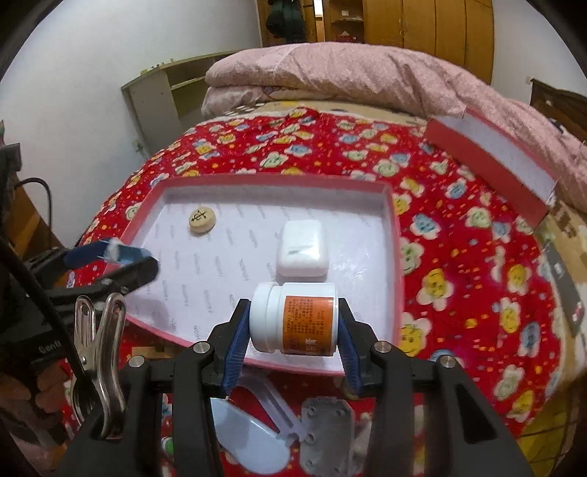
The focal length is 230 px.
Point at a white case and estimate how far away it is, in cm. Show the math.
Position in the image: (303, 251)
Edge pixels: (278, 250), (326, 250)
Size in pixels = 326 − 278 = 48 px
Real size ≈ 4.0 cm
Depth = focal length × real size ÷ size in pixels = 230 × 4.0 ÷ 48 = 19.2 cm
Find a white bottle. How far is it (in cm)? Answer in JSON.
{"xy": [295, 317], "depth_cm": 10.1}
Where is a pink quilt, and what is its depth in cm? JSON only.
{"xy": [349, 73], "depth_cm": 52.5}
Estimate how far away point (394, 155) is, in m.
0.314
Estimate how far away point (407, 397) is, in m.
0.050
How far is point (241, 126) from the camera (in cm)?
45.1
